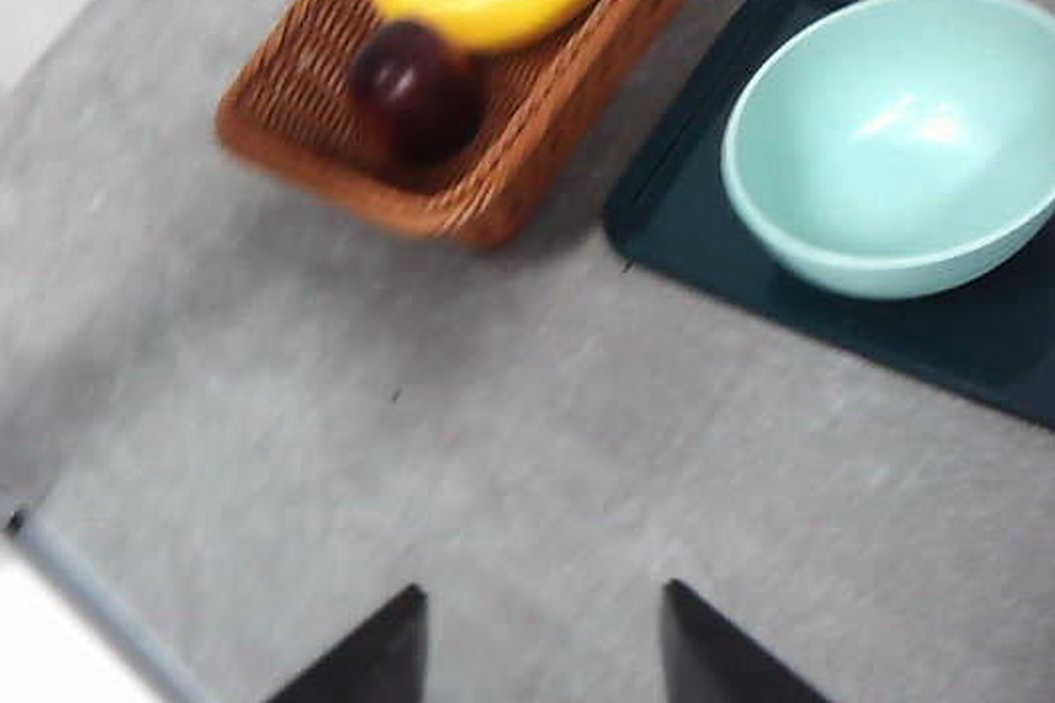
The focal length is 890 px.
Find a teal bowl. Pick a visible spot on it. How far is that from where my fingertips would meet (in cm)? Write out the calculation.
Where the fingertips would meet: at (546, 613), depth ≈ 12.3 cm
Teal bowl: at (914, 132), depth ≈ 36.2 cm
Forward = object depth − fingertip depth = 36.2 − 12.3 = 23.9 cm
Right of the fingertips ≈ 14.9 cm
Down from the fingertips ≈ -13.6 cm
Distance = √(forward² + right² + down²) = √(23.9² + 14.9² + (-13.6)²) = 31.3 cm
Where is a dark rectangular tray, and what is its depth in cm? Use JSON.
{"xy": [1052, 339], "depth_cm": 31.5}
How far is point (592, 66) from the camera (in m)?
0.386
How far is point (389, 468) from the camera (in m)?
0.400
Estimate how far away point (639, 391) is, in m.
0.370
